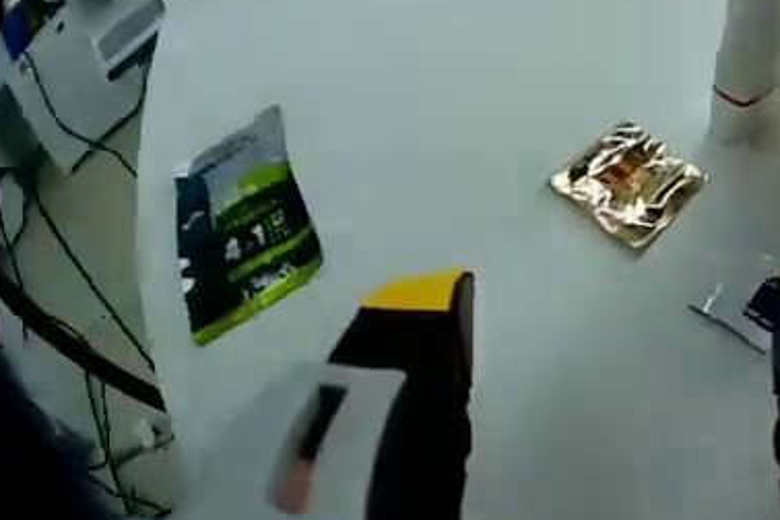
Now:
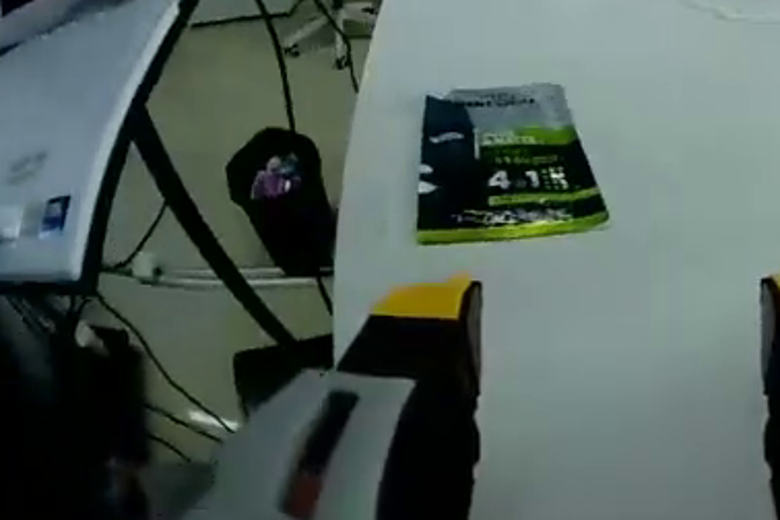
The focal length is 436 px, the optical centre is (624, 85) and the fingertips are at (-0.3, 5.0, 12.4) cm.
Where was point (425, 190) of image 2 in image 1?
[188, 288]
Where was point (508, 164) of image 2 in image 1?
[237, 227]
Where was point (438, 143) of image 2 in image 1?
[188, 229]
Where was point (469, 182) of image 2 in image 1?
[214, 263]
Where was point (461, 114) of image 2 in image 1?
[200, 186]
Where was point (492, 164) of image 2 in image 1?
[225, 233]
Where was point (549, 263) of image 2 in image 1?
[287, 331]
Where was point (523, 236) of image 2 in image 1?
[261, 307]
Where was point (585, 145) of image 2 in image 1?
[296, 175]
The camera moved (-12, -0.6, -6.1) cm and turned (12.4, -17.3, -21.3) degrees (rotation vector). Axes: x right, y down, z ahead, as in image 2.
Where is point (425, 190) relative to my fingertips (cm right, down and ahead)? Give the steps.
Match in image 1: (188, 288)
Lens distortion: too large to triangulate
Estimated depth ≈ 25.4 cm
Right of the camera ≈ -12.8 cm
Down from the camera ≈ 6.8 cm
Offset = (right, down, depth) − fingertips = (-12.8, 6.8, 25.4) − (-0.3, 5.0, 12.4) = (-12.5, 1.8, 13.0) cm
Is that point where the fingertips would close? no
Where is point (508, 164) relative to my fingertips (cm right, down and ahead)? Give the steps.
Match in image 1: (237, 227)
Lens distortion: too large to triangulate
Estimated depth ≈ 28.9 cm
Right of the camera ≈ -8.0 cm
Down from the camera ≈ 5.4 cm
Offset = (right, down, depth) − fingertips = (-8.0, 5.4, 28.9) − (-0.3, 5.0, 12.4) = (-7.7, 0.4, 16.5) cm
Is that point where the fingertips would close? no
